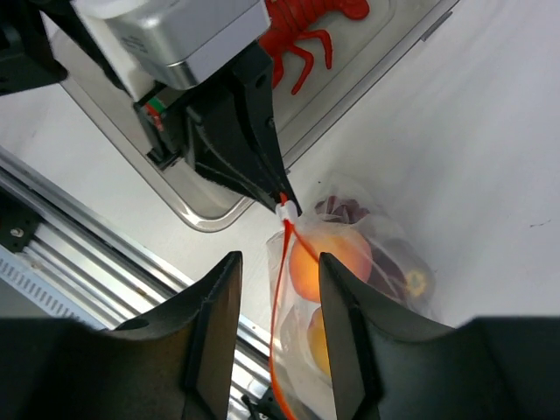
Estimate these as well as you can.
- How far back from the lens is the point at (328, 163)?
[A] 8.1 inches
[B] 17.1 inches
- [B]
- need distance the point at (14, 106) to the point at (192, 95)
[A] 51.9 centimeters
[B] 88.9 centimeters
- [A]
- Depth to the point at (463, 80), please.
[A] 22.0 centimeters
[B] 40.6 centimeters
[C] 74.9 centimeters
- [B]
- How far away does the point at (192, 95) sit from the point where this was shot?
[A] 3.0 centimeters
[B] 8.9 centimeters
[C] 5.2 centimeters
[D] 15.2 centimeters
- [D]
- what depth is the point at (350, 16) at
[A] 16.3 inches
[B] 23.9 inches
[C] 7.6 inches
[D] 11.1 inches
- [A]
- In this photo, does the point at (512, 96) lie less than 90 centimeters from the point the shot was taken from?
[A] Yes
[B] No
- [A]
